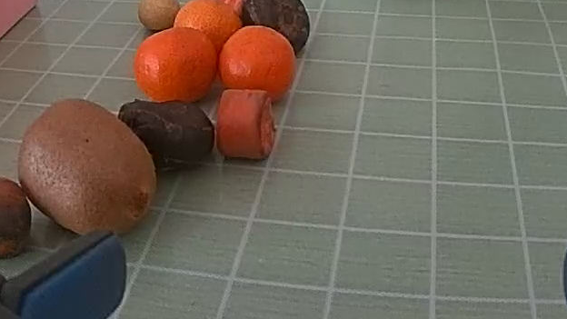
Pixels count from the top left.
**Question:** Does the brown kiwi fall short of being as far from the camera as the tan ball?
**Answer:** yes

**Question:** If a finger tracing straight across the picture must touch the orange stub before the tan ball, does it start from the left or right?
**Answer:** right

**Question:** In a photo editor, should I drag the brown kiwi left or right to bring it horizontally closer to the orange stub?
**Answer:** right

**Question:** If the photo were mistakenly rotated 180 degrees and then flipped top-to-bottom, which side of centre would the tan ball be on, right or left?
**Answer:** right

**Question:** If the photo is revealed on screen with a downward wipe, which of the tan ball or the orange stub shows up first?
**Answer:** the tan ball

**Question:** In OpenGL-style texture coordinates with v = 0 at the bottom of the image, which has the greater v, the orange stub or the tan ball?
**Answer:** the tan ball

